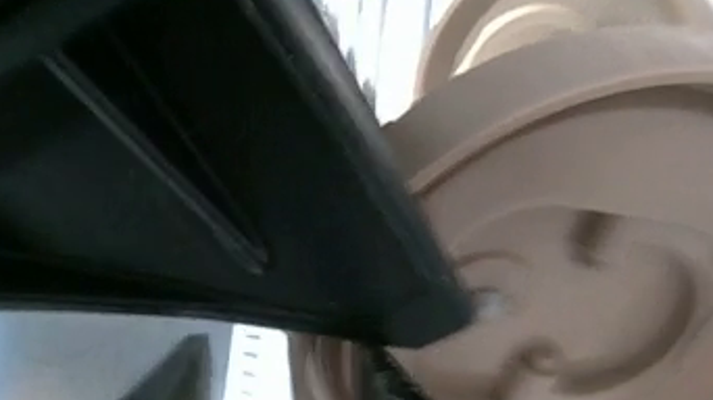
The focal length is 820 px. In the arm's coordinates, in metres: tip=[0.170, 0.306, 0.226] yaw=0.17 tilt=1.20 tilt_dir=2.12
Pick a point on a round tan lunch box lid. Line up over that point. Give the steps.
Round tan lunch box lid: pixel (664, 219)
Spot straight below the gripper: (297, 354)
Offset right in the image: about 0.056 m
Offset up in the image: about 0.024 m
Image right, in the arm's axes = (cos(yaw), sin(yaw)) = (cos(0.17), sin(0.17)) = (0.986, 0.169)
Image up, in the arm's axes = (-sin(yaw), cos(yaw)) = (-0.169, 0.986)
Move = offset right * image right + offset up * image up = 0.056 * (0.986, 0.169) + 0.024 * (-0.169, 0.986) = (0.051, 0.033) m
New position = tip + move = (0.170, 0.306) + (0.051, 0.033) = (0.221, 0.339) m
Distance to move = sqrt(0.051^2 + 0.033^2) = 0.061 m
Already lined up (within 0.02 m)? 0.061 >= 0.02, so no
